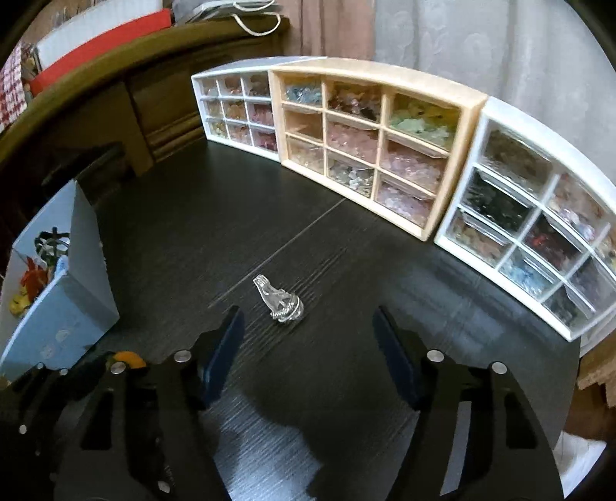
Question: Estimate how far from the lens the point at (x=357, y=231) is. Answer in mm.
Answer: 193 mm

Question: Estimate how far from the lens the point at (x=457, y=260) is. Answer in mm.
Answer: 168 mm

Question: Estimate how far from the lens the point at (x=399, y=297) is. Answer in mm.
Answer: 152 mm

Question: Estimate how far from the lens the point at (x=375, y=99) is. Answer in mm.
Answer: 143 mm

